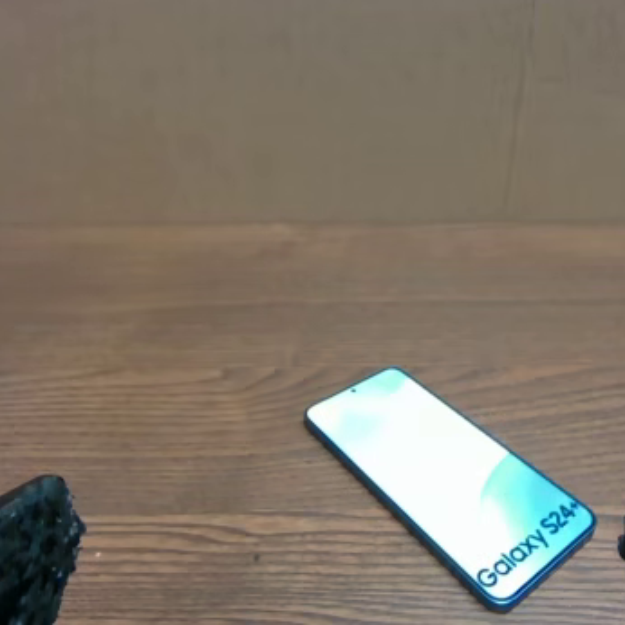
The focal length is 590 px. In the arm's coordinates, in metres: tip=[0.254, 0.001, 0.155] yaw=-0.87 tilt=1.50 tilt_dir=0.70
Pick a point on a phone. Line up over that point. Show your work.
Phone: pixel (450, 486)
Spot straight below the gripper: below the image
Gap right in the image ≈ 0.048 m
Gap up in the image ≈ 0.148 m
Image right, in the arm's axes = (cos(yaw), sin(yaw)) = (cos(-0.87), sin(-0.87)) = (0.645, -0.764)
Image up, in the arm's axes = (-sin(yaw), cos(yaw)) = (0.764, 0.645)
Move = gap right · image right + gap up · image up = 0.048 · (0.645, -0.764) + 0.148 · (0.764, 0.645) = (0.144, 0.059) m
Target = tip + move = (0.254, 0.001) + (0.144, 0.059) = (0.398, 0.060) m
Length of the move = √(0.144² + 0.059²) = 0.156 m
Lined up before moving (within 0.02 m)? 0.156 ≥ 0.02, so no
